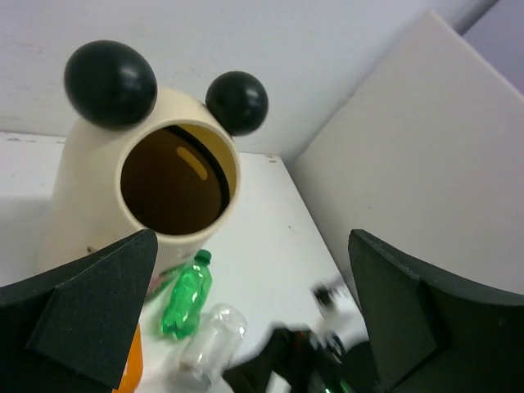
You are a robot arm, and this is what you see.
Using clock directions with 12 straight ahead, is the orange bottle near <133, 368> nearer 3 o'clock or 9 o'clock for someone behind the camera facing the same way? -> 9 o'clock
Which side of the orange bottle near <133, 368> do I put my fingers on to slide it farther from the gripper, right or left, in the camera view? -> right
